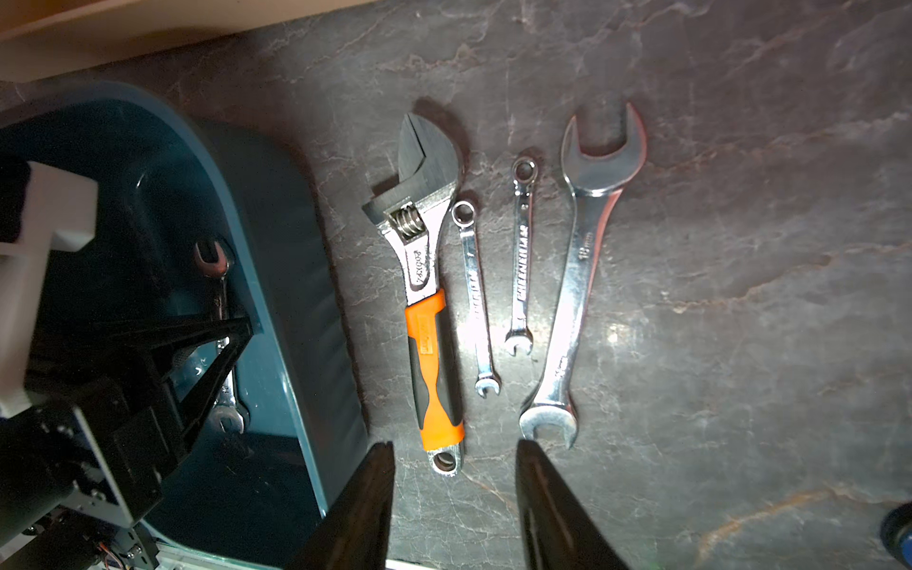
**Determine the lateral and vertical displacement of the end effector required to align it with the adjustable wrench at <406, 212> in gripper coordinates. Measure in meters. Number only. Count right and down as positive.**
-0.024, -0.044

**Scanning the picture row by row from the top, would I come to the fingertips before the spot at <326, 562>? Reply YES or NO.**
YES

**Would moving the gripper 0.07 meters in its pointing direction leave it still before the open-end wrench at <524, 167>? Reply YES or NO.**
YES

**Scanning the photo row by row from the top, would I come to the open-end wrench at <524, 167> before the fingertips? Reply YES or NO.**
YES

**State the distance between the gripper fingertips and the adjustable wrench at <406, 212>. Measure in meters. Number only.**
0.110

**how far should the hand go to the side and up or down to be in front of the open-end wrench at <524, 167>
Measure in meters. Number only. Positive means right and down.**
0.034, -0.065

